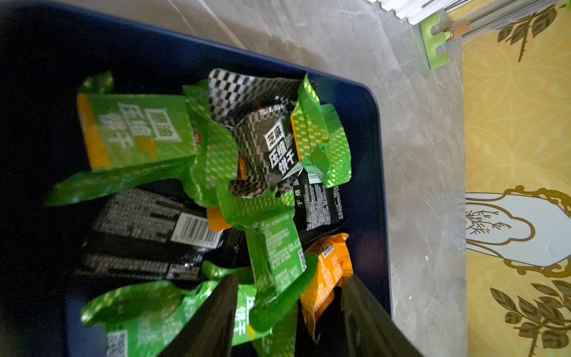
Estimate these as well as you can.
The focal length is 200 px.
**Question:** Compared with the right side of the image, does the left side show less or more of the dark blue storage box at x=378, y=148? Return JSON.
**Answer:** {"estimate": "less"}

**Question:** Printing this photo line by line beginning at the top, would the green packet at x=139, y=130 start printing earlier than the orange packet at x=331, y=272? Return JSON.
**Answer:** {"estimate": "yes"}

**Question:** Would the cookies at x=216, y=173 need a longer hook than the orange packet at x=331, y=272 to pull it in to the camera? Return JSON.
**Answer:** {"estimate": "no"}

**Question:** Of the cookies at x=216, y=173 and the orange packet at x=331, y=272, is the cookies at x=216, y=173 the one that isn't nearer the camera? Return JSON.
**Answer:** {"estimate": "no"}

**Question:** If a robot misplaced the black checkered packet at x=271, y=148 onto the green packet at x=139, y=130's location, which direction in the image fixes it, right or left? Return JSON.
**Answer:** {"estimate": "right"}

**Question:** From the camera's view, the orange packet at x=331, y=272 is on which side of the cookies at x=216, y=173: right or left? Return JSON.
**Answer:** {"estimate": "right"}

